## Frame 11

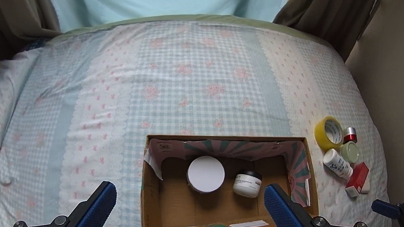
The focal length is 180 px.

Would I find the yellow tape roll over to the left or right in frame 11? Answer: right
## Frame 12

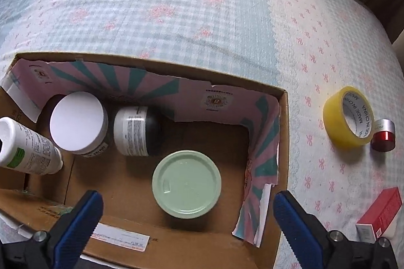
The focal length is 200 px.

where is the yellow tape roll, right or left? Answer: right
